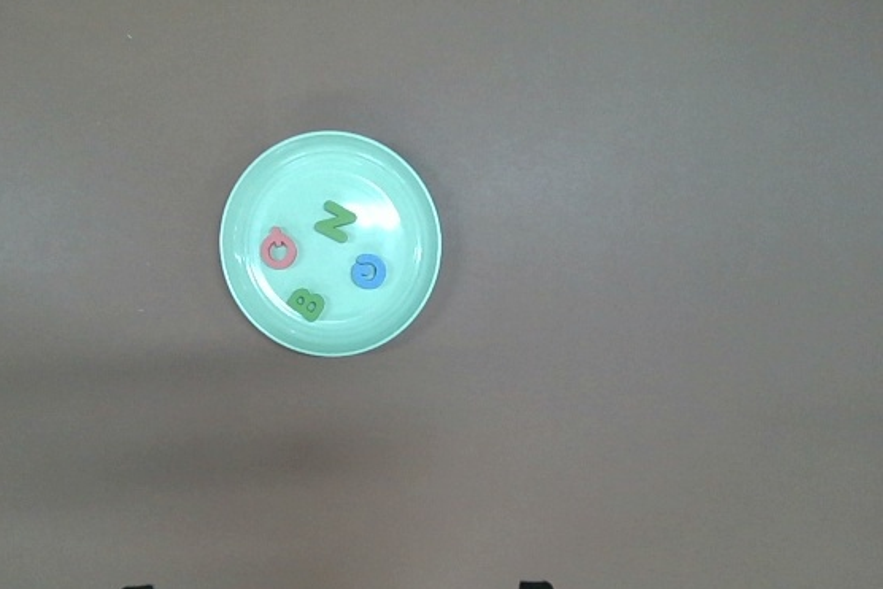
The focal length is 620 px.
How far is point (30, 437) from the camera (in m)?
0.61
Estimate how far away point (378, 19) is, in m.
0.54
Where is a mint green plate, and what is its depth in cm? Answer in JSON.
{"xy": [331, 234], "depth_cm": 56.7}
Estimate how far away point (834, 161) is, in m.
0.55
